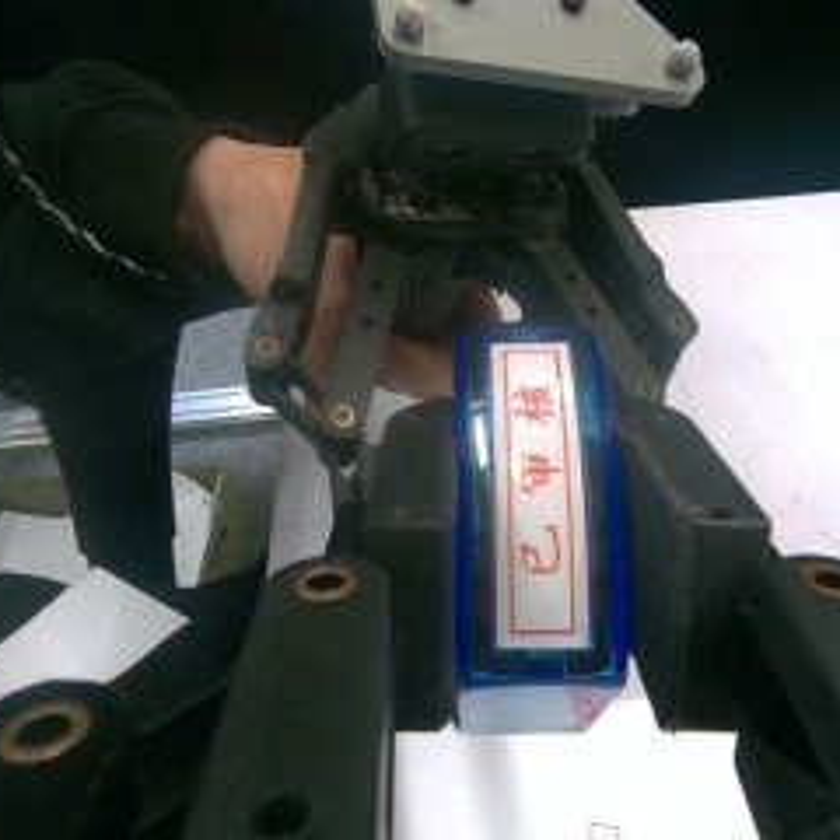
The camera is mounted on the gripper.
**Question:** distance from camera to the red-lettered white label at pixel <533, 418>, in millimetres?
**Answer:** It's 91 mm away.

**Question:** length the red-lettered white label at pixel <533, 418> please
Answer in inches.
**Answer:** Somewhere around 1.4 in.

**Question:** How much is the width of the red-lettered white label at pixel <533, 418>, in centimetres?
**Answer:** Something like 1.0 cm.

